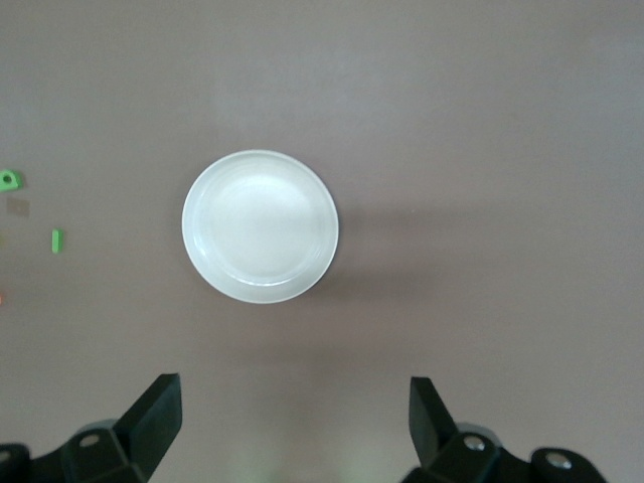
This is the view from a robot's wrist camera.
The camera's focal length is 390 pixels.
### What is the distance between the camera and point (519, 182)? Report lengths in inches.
19.5 in

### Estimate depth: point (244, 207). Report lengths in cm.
50.9 cm

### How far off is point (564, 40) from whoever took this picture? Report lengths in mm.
456 mm

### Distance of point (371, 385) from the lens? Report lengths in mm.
570 mm

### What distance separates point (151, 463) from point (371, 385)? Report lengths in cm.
48.2 cm

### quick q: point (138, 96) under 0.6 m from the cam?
yes

